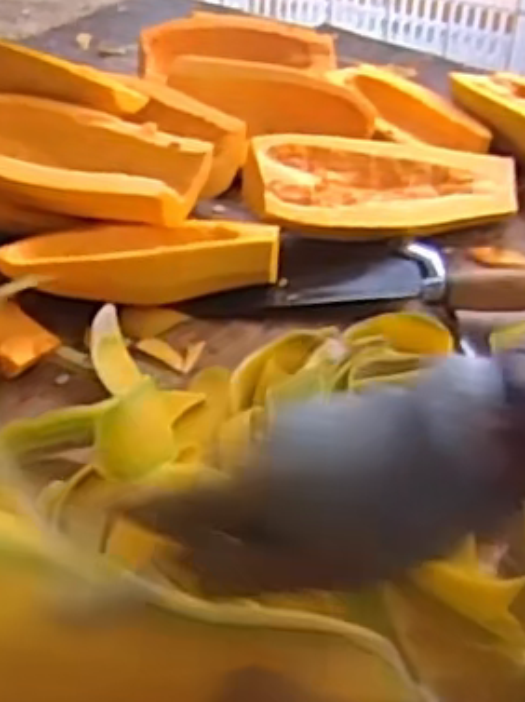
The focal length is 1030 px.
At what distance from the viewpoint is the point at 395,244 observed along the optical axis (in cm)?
84.0

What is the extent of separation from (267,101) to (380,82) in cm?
14.1

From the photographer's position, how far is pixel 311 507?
404 millimetres

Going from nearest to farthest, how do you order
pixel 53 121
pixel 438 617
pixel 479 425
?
pixel 479 425 → pixel 438 617 → pixel 53 121

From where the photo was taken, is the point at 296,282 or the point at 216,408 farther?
the point at 296,282

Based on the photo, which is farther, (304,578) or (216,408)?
(216,408)

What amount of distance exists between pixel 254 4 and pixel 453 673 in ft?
3.762

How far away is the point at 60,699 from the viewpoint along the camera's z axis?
0.413 metres

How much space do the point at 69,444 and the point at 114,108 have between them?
0.335m

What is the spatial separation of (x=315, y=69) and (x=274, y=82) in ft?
0.373

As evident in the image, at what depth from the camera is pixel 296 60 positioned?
3.509 feet

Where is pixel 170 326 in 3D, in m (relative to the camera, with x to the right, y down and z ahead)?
(-0.067, -0.018, 0.755)

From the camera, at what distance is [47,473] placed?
63.7cm

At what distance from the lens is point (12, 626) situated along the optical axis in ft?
1.370

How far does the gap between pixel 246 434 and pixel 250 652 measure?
17.7 cm

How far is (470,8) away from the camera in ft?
4.280

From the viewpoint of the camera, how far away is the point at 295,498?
1.329ft

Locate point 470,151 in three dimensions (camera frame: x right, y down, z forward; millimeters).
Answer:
(182, -175, 902)

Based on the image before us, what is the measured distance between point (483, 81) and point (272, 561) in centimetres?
73.1

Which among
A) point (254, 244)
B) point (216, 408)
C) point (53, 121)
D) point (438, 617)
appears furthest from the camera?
point (53, 121)

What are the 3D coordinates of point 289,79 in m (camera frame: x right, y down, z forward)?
(0.026, -0.258, 0.965)

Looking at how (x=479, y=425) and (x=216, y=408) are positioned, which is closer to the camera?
(x=479, y=425)

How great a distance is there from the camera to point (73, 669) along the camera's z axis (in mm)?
418
